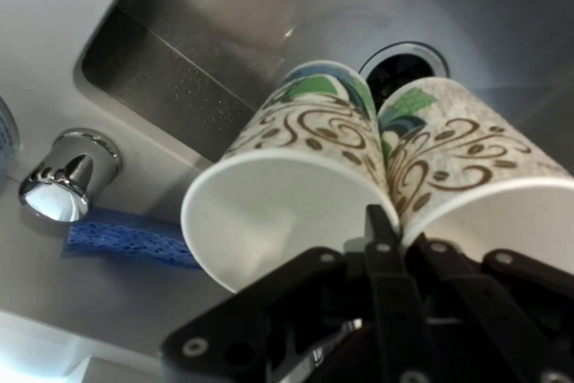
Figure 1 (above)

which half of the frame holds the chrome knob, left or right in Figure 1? Left
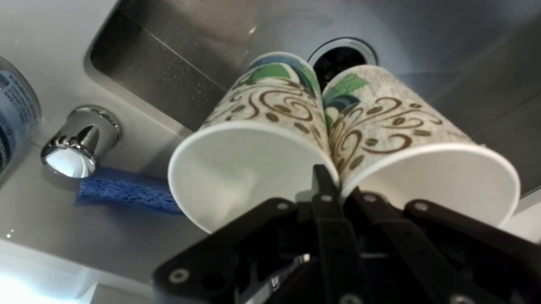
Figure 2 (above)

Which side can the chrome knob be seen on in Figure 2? Left
